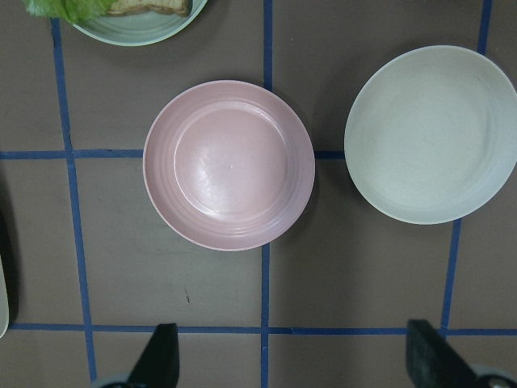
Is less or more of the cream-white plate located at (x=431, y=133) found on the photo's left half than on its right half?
less
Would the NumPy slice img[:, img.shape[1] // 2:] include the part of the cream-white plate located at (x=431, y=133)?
yes
